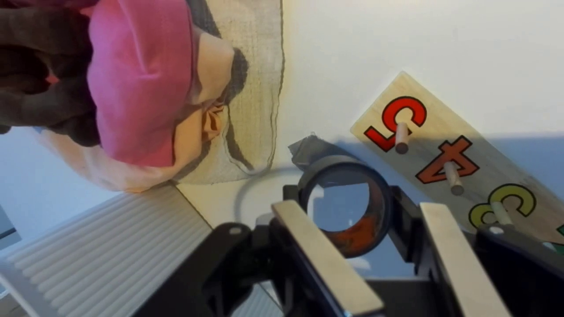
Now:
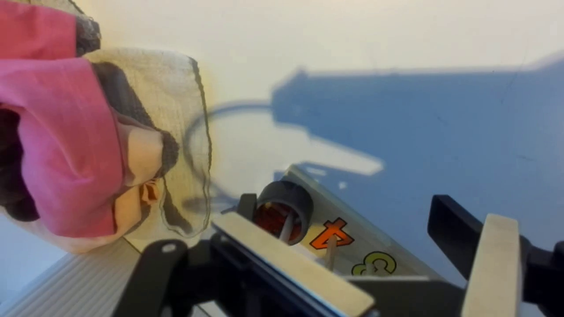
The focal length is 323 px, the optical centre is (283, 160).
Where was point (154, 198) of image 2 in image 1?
[216, 130]
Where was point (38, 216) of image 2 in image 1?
[98, 138]
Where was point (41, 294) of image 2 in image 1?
[93, 221]
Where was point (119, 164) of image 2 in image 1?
[189, 63]
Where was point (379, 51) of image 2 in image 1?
out of view
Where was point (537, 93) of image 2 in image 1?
out of view
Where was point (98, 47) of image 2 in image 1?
out of view
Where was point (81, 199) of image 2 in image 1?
[145, 103]
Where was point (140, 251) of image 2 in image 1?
[193, 204]
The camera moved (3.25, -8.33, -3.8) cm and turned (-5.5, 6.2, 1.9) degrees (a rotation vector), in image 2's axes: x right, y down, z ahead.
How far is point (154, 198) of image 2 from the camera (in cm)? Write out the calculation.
Match in image 1: (216, 130)
Lens distortion: small
Without the rotation = (216, 130) rotated by (5.5, -6.2, -1.9) degrees = (176, 100)
Shift in y = 100 - 198 = -98 px
Pixels from centre = 100 - 160 = -60 px
Depth = (focal length * move down - pixels from centre * move ahead) / shift = (323 * (-8.33) - (-60) * (-3.8)) / (-98) = (-2690.59 - 228) / (-98) = -2918.59 / (-98) = 29.8 cm
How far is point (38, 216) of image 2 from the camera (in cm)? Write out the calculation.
Match in image 1: (98, 138)
Lens distortion: small
Without the rotation = (98, 138) rotated by (5.5, -6.2, -1.9) degrees = (45, 111)
Shift in y = 111 - 216 = -105 px
Pixels from centre = 111 - 160 = -49 px
Depth = (focal length * move down - pixels from centre * move ahead) / shift = (323 * (-8.33) - (-49) * (-3.8)) / (-105) = (-2690.59 - 186.2) / (-105) = -2876.79 / (-105) = 27.4 cm
